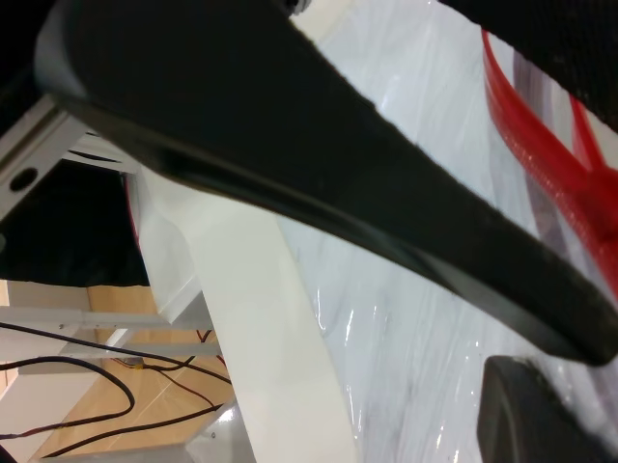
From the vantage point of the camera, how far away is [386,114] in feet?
1.021

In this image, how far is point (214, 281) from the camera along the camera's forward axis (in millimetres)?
410

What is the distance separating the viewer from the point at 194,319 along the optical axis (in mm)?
1026

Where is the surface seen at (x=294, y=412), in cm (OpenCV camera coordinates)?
(-0.6, 10.2, 33.9)

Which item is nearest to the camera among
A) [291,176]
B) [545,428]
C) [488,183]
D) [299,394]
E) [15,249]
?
[291,176]

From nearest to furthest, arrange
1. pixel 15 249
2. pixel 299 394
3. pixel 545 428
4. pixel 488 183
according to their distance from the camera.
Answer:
pixel 545 428 < pixel 488 183 < pixel 299 394 < pixel 15 249

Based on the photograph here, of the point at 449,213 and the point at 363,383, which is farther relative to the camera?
the point at 363,383

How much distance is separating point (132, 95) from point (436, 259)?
0.135ft

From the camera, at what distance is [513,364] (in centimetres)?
11.9

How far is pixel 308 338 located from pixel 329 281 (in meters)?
0.036

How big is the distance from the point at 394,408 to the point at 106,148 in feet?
3.105

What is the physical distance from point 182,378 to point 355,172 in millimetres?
1692

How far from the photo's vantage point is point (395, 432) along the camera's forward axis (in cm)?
28.6

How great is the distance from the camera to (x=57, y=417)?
2.300 metres

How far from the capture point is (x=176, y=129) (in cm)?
6.3

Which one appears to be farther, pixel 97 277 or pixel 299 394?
pixel 97 277

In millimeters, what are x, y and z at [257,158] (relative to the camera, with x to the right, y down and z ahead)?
(-5, -9, 66)

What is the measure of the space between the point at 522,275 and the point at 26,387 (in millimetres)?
2326

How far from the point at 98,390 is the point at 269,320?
6.786ft

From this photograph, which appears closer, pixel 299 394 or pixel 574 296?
pixel 574 296

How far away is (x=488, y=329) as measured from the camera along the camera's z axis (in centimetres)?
25.5

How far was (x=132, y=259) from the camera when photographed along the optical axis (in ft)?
4.099

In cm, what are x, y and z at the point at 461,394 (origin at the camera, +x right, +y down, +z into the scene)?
(7.0, 7.1, 26.2)
